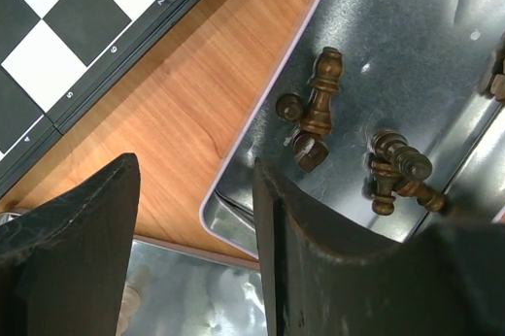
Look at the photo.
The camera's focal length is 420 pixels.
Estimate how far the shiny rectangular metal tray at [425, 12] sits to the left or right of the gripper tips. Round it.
right by 11cm
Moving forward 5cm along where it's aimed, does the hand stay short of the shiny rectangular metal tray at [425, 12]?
yes
